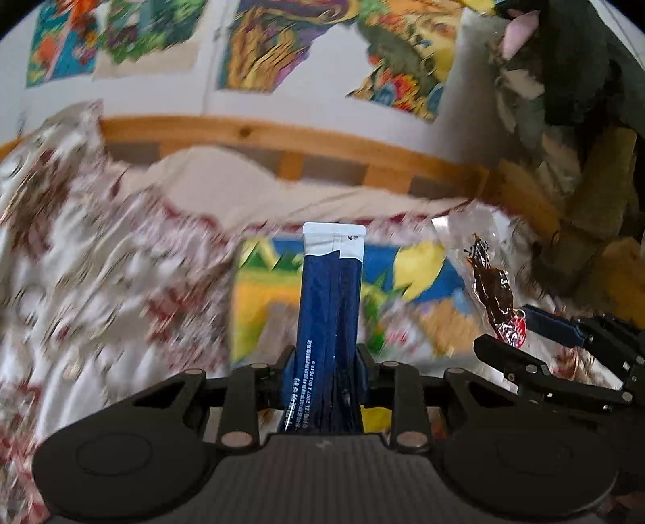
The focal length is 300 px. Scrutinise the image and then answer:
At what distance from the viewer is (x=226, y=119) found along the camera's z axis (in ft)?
1.674

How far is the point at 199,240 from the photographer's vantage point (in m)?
0.422

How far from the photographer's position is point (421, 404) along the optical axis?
0.073m

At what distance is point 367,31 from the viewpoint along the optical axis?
491 mm

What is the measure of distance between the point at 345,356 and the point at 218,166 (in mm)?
492

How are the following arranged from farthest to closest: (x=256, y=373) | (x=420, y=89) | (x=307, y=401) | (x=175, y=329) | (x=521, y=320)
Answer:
(x=420, y=89) > (x=175, y=329) > (x=521, y=320) > (x=307, y=401) > (x=256, y=373)

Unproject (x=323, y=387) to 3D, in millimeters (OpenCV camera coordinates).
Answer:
(-1, 47, 125)

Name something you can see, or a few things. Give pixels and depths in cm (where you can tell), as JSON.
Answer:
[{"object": "floral bedspread", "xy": [80, 262], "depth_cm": 29.6}, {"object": "clear packet", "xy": [489, 282]}, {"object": "wooden bed rail", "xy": [282, 137], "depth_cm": 55.5}]

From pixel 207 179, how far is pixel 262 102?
0.226 meters

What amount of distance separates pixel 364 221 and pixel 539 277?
34.1 cm

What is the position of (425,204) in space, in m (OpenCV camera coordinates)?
(0.227, -0.171, 0.638)

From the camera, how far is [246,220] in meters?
0.504

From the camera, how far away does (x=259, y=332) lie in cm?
35.2

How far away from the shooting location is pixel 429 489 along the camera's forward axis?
0.044 metres

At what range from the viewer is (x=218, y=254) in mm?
433

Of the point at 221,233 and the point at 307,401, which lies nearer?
the point at 307,401

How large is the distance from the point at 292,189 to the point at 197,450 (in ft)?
1.838

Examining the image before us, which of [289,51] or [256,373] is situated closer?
[256,373]
